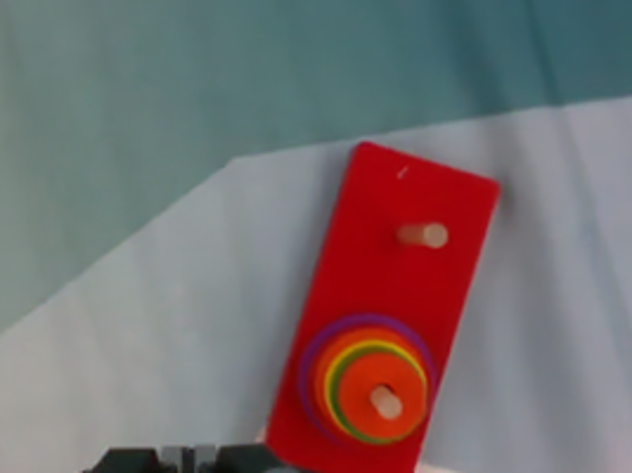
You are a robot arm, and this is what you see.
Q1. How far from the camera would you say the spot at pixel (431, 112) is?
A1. 44.3 centimetres.

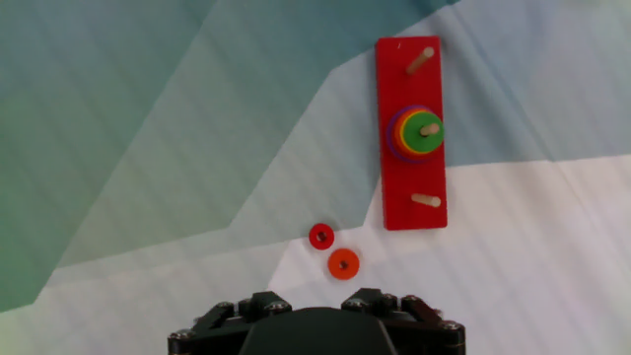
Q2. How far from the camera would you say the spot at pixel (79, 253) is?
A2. 42.7 centimetres.

